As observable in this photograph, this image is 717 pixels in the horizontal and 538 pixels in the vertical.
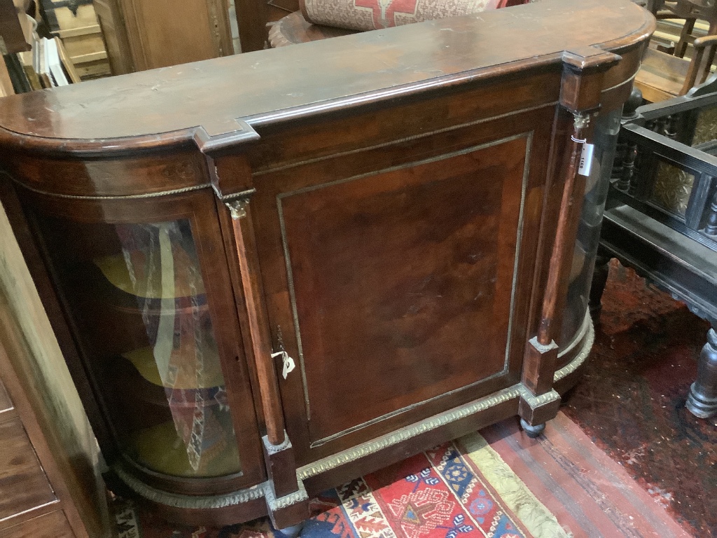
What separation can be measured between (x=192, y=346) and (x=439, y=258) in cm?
48

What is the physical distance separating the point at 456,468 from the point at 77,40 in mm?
2562

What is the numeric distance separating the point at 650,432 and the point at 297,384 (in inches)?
35.3

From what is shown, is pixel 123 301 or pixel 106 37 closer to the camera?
pixel 123 301

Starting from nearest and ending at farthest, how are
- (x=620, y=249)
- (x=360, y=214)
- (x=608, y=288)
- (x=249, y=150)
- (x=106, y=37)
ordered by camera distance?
(x=249, y=150)
(x=360, y=214)
(x=620, y=249)
(x=608, y=288)
(x=106, y=37)

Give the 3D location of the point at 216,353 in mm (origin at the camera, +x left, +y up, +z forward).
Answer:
(254, -150, 1077)

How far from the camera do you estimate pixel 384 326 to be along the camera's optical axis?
1.17 meters

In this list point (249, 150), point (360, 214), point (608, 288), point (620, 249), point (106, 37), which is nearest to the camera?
point (249, 150)

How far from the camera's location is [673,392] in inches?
61.1

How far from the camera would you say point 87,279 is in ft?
3.45

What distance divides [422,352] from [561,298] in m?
0.32

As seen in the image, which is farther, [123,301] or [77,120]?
[123,301]

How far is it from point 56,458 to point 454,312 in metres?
0.76

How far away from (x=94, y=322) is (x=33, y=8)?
132 cm

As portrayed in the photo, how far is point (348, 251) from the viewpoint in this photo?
105cm

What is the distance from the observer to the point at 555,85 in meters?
1.06

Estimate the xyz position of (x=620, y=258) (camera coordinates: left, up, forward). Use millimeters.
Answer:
(-685, 27, 1580)

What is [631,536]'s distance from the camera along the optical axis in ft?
4.06

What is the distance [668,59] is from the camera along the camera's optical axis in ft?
8.09

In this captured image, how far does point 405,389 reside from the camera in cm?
126

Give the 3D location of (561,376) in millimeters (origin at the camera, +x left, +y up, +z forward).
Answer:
(-482, -255, 1433)

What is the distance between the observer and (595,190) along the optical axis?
4.22 feet

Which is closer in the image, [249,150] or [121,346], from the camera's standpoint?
[249,150]
